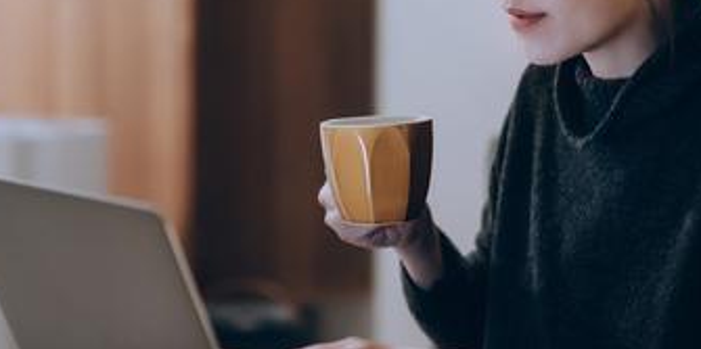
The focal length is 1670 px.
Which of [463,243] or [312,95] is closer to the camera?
[463,243]

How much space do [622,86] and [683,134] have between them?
79 mm

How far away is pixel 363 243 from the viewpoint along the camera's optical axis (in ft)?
4.06

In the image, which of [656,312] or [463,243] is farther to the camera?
[463,243]

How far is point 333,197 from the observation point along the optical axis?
119 cm

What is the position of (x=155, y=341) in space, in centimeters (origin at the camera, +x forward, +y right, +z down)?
(102, -12, 10)

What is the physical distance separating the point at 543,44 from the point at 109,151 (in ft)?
8.84

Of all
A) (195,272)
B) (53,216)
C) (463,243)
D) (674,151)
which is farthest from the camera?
(195,272)

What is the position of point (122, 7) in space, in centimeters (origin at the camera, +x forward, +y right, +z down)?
(375, -51, -38)

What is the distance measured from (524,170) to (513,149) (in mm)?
20

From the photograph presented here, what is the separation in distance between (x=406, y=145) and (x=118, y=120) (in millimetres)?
2731

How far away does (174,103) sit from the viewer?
3.66m

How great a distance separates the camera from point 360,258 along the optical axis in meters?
3.89

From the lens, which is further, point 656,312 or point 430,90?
point 430,90

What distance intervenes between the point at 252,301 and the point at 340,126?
2773 millimetres

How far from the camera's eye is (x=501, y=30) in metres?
3.08

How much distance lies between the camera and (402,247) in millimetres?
1296

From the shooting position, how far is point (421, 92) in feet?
10.5

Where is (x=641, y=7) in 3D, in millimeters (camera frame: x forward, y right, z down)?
(1271, 223, -128)

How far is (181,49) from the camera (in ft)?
11.9

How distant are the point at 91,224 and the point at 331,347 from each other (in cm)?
17

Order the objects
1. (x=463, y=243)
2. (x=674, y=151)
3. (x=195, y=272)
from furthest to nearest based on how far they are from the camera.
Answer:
(x=195, y=272)
(x=463, y=243)
(x=674, y=151)

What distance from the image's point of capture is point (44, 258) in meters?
1.09
